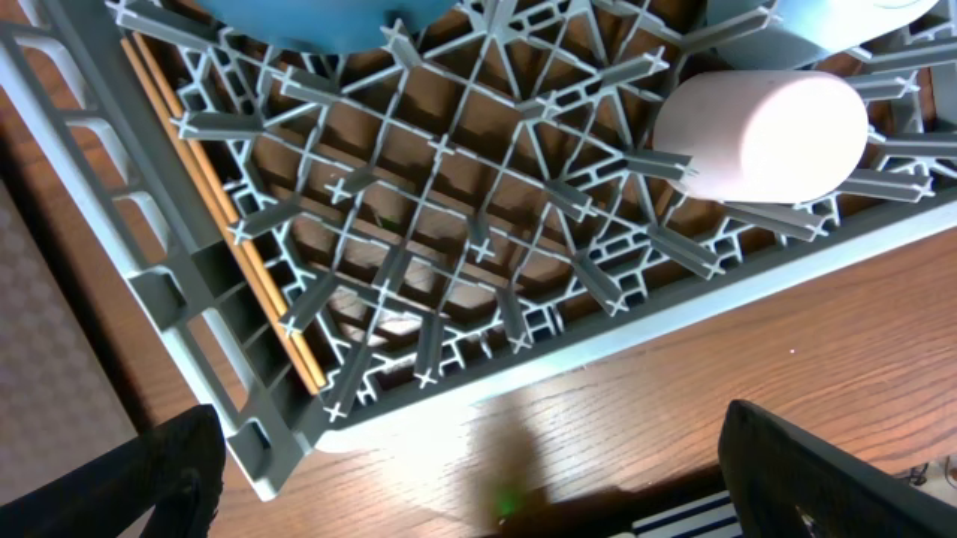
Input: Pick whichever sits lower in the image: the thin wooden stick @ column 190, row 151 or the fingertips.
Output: the fingertips
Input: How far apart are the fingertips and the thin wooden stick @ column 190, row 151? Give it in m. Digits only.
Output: 0.276
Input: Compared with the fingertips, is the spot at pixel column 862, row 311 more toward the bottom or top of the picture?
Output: top
